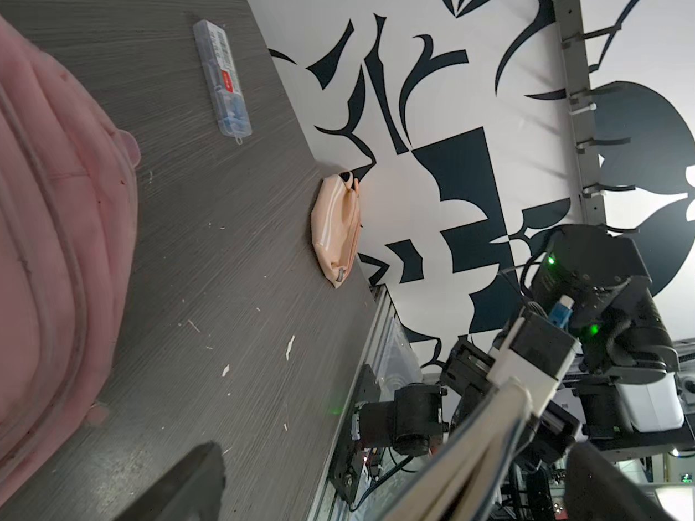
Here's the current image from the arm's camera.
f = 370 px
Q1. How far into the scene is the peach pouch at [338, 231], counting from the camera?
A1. 64.8 centimeters.

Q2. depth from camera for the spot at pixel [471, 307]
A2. 80.8 centimeters.

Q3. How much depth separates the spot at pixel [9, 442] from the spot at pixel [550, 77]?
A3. 36.4 centimeters.

